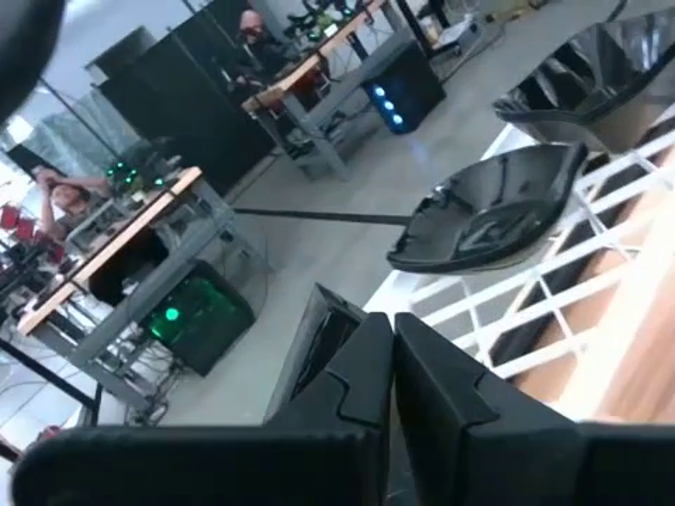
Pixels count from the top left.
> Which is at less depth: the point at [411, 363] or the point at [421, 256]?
point at [411, 363]
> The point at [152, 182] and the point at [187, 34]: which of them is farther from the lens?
point at [187, 34]
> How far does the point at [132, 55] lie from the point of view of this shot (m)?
3.54
